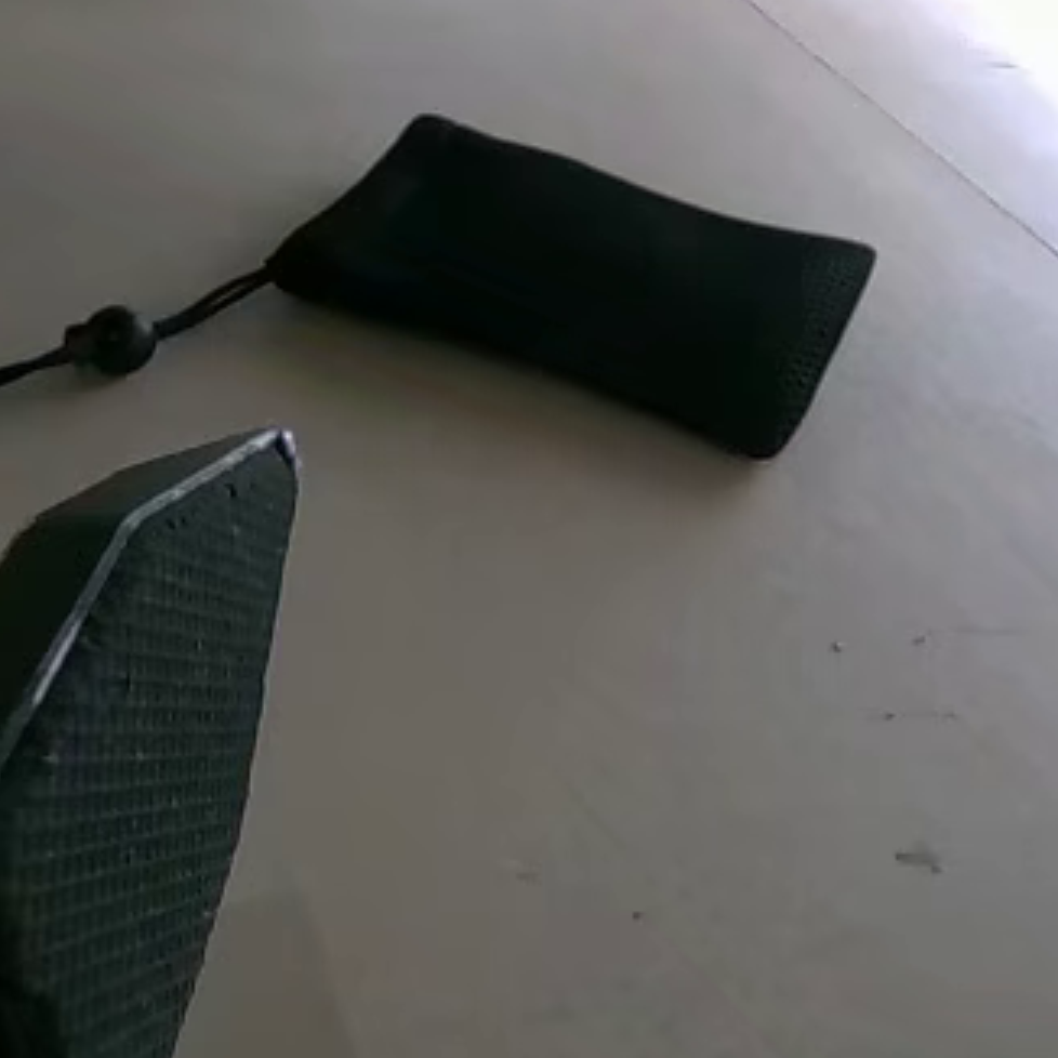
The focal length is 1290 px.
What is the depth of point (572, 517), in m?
0.29
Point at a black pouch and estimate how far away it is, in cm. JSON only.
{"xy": [569, 303], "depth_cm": 35.6}
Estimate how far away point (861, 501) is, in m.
0.32
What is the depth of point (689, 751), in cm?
24.0
